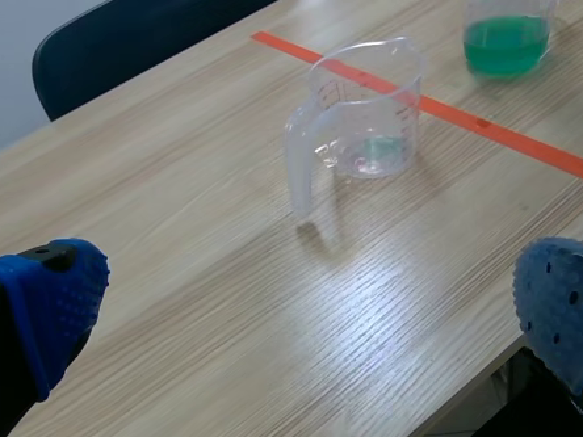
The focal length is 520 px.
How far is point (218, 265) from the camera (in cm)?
41.6
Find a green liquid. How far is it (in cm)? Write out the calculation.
Position in the image: (504, 46)
Opposite edges: (464, 46), (546, 46)
Size in pixels = 546 - 464 = 82 px
Actual size ≈ 7.4 cm
Distance = focal length × actual size / size in pixels = 520 × 7.4 / 82 = 46.9 cm
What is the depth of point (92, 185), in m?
0.544
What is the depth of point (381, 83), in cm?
43.9
